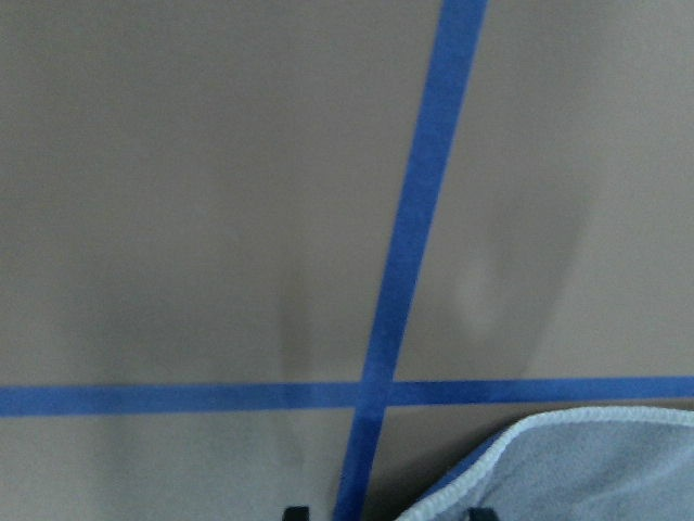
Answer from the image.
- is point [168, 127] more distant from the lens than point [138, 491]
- no
